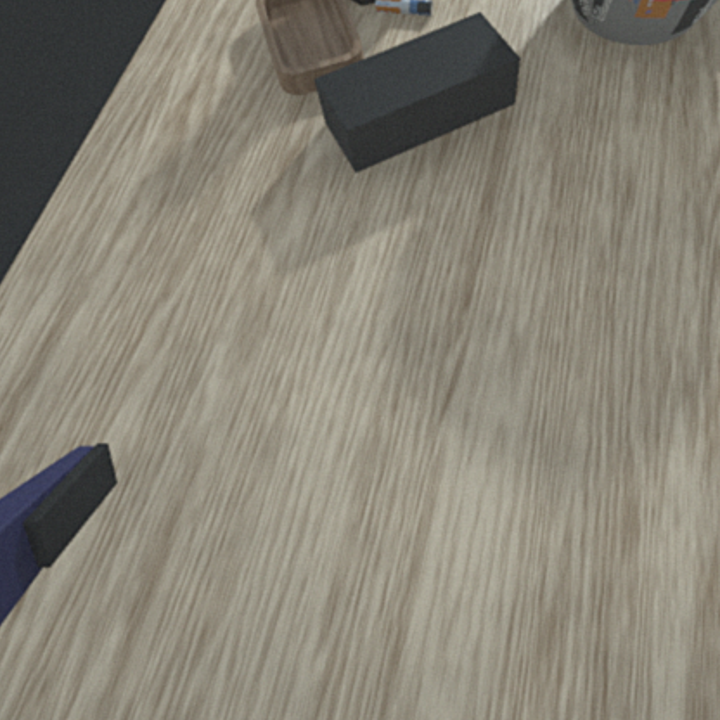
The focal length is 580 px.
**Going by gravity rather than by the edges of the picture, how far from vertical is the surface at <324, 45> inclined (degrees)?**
90

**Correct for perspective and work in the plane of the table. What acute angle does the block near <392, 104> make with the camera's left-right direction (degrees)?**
25

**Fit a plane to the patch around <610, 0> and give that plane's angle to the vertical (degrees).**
14

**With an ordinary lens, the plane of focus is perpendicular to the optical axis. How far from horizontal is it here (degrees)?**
25

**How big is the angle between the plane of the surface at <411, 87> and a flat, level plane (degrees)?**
0

